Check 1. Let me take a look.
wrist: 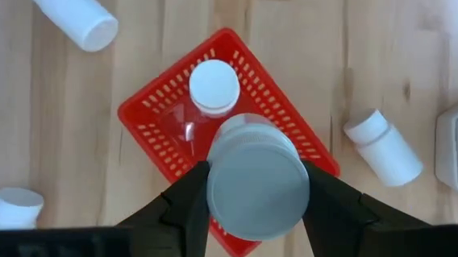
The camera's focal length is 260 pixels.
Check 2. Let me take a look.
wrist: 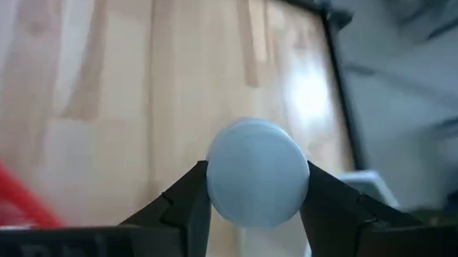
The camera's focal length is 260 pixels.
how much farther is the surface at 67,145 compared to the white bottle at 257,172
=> ~0.179 meters
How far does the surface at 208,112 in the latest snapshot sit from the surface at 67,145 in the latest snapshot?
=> ~0.167 meters
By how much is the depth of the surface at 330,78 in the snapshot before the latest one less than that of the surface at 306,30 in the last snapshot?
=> 0.250 meters
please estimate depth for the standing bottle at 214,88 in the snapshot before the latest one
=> ~0.191 meters
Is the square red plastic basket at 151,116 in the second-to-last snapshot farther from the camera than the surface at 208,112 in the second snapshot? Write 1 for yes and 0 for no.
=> 0
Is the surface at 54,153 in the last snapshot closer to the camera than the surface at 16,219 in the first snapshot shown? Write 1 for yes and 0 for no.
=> 0
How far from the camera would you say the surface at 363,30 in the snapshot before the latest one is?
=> ~0.273 meters
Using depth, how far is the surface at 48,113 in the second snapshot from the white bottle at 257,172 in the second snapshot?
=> ~0.265 meters
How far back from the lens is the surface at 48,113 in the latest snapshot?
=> ~0.268 meters
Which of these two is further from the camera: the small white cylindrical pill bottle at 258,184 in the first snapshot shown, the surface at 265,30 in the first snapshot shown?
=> the surface at 265,30 in the first snapshot shown
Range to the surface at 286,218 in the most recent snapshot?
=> ~0.090 meters
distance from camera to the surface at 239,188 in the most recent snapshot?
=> ~0.088 meters
